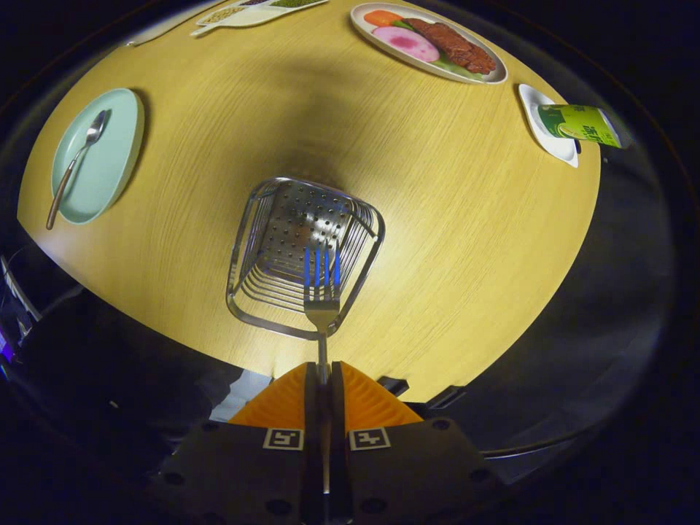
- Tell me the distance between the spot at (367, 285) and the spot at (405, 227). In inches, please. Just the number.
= 3
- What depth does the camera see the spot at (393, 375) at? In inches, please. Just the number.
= 12
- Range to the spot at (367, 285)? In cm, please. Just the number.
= 25
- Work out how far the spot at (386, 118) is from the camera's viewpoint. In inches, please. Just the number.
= 7
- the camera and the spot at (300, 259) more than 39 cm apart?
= no
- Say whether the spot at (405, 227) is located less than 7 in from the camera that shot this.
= no
